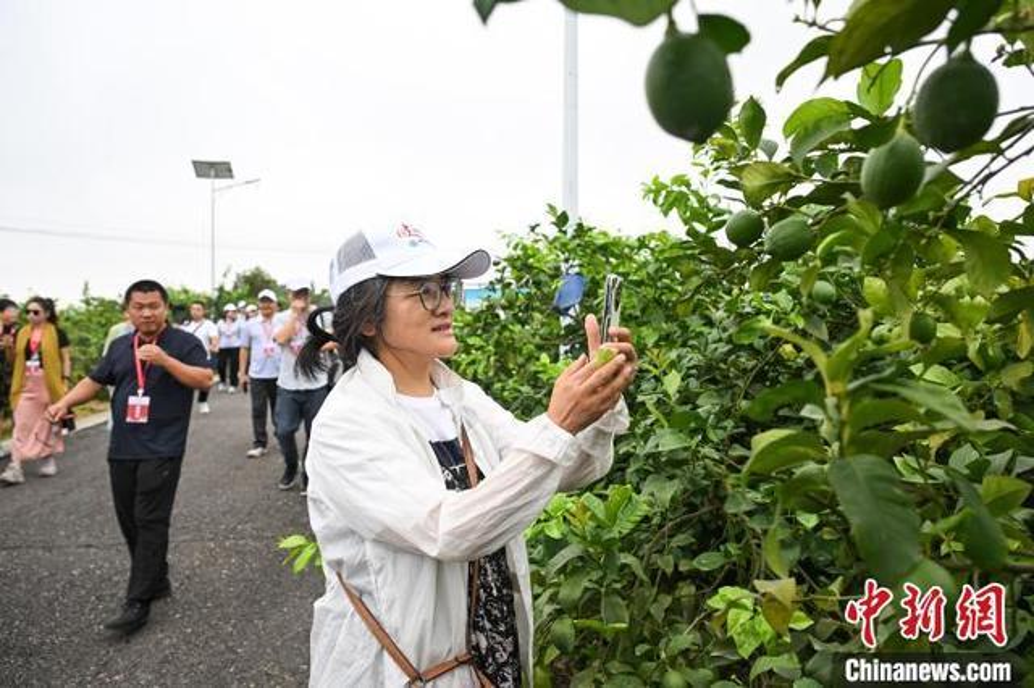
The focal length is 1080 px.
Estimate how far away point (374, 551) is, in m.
1.618
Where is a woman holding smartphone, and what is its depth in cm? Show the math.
Position in the image: (435, 477)
Edge pixels: (435, 247), (435, 683)
Apparent size = 683 - 247 = 436 px
True size ≈ 67.0 cm
Depth = focal length * true size / apparent size = 1080 * 67.0 / 436 = 166.0 cm
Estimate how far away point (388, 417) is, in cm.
165.8
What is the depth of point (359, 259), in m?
1.852
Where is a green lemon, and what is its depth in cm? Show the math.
Position in the image: (689, 86)
Edge pixels: (679, 33), (697, 142)
Apparent size = sqrt((697 - 679)^2 + (142 - 33)^2) = 110 px
True size ≈ 8.9 cm
Depth = focal length * true size / apparent size = 1080 * 8.9 / 110 = 87.4 cm
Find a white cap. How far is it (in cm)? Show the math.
Position in the image: (398, 259)
Edge pixels: (330, 262), (490, 255)
Apparent size = sqrt((490 - 330)^2 + (262 - 255)^2) = 160 px
True size ≈ 27.3 cm
Depth = focal length * true size / apparent size = 1080 * 27.3 / 160 = 184.3 cm
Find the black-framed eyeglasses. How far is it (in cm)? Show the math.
Position in the image: (435, 293)
Edge pixels: (393, 294), (462, 286)
Apparent size = sqrt((462 - 393)^2 + (294 - 286)^2) = 69 px
True size ≈ 12.0 cm
Depth = focal length * true size / apparent size = 1080 * 12.0 / 69 = 187.8 cm
